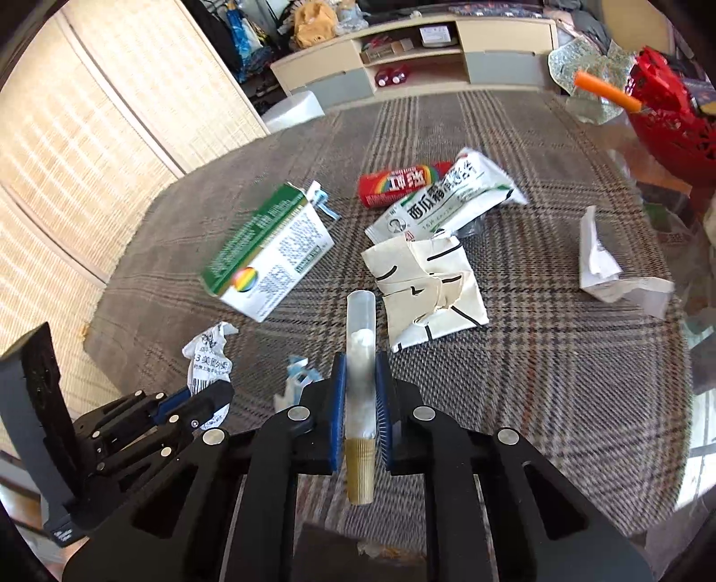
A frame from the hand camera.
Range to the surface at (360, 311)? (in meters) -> Roughly 0.131 meters.
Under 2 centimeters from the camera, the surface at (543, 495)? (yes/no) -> no
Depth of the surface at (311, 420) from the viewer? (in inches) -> It's roughly 3.0 inches from the lens.
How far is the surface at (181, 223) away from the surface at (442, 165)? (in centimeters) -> Best guess: 44.7 centimeters.
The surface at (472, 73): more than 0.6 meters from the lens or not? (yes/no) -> yes
